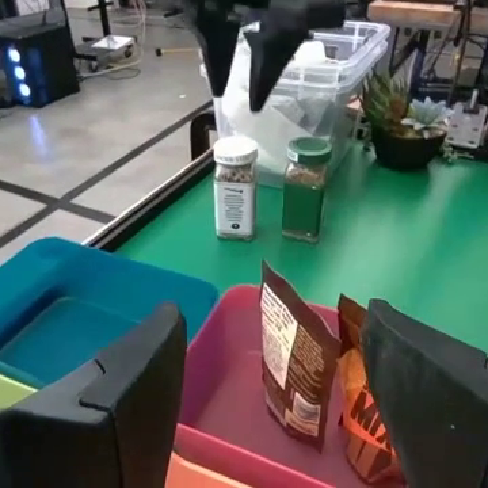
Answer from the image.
Say which is nearer to the lens: the white-capped jar at 235,148 or the reddish-brown packet at 301,344.

The reddish-brown packet, it seems.

Tell me the distance from the camera to the dark green jar at 311,149. Report lengths in inches.

Looks like 17.4 inches.

What is the length of the dark green jar at 311,149 at its widest or tallest, whichever is longer (inches)?

It comes to about 4.4 inches.

What's the biggest dimension of the white-capped jar at 235,148 (inches)?

It's 4.4 inches long.

I need the width of the dark green jar at 311,149. Report lengths in inches.

Somewhere near 1.6 inches.

Tell me how wide the white-capped jar at 235,148 is. Report lengths in inches.

Around 1.7 inches, I'd say.

